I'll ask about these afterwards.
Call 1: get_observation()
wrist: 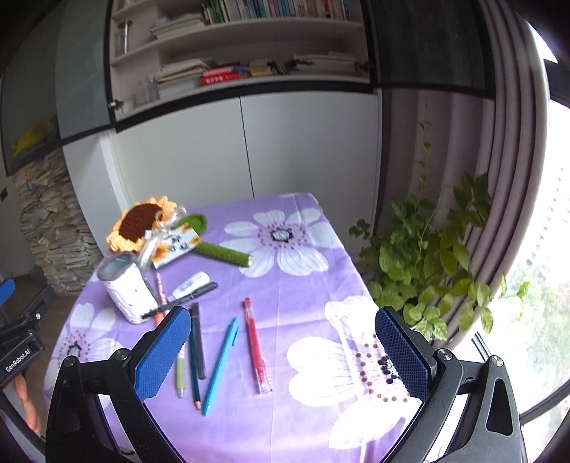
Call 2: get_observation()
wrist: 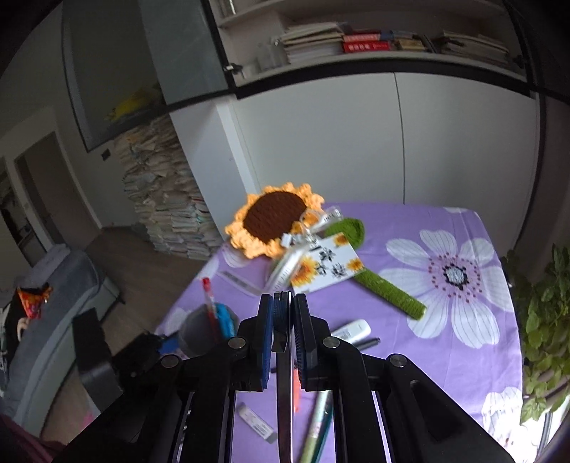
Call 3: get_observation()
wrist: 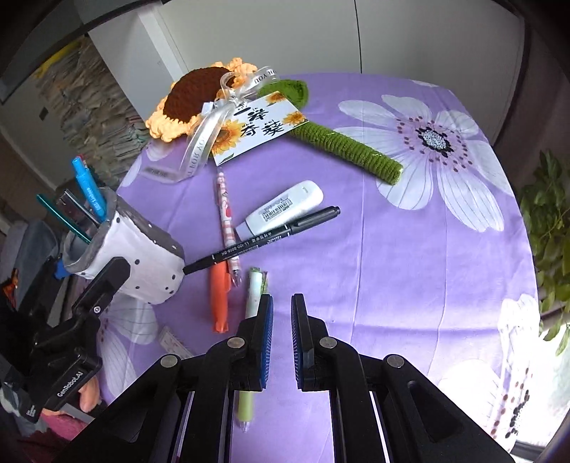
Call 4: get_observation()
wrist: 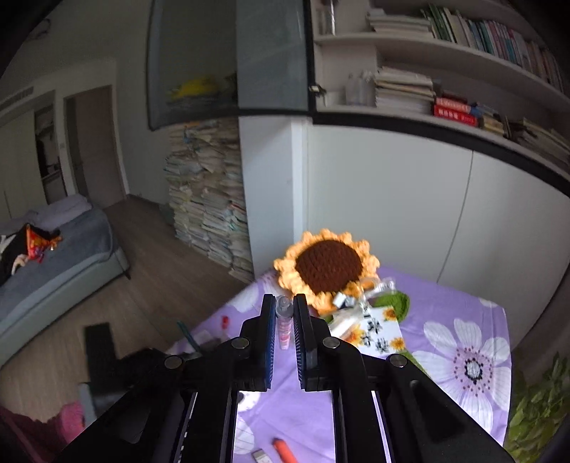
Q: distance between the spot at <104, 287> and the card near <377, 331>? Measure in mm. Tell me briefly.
I'd say 1622 mm.
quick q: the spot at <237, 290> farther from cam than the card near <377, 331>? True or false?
True.
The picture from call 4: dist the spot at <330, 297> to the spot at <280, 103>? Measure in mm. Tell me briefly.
Straight line: 500 mm.
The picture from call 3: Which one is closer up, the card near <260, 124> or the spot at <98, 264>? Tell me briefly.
The spot at <98, 264> sits closer.
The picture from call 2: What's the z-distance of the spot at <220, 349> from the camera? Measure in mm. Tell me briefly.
Somewhere near 74 mm.
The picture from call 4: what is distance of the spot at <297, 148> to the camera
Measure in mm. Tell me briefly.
Approximately 661 mm.
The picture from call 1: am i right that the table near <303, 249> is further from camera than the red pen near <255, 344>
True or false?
True.
